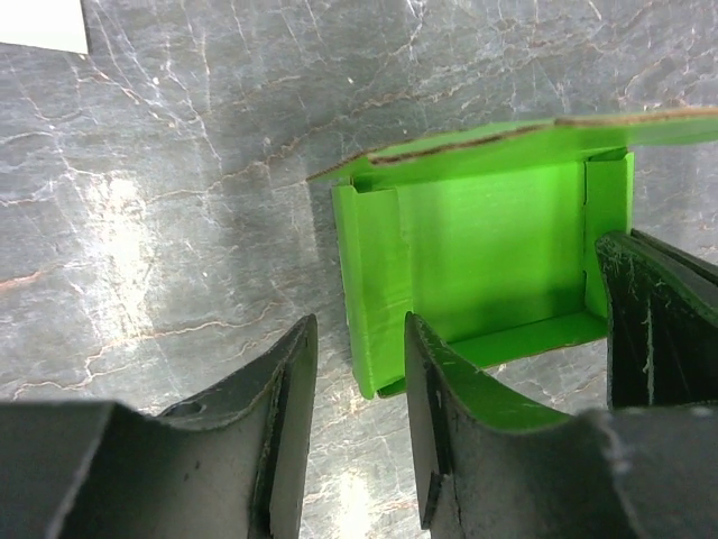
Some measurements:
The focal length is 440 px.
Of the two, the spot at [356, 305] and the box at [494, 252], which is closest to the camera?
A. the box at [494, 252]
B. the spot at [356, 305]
B
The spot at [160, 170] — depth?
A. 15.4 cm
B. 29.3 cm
A
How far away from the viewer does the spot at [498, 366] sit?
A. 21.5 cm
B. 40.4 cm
A
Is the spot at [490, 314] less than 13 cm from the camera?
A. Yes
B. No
B
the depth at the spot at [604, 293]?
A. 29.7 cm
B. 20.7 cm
B
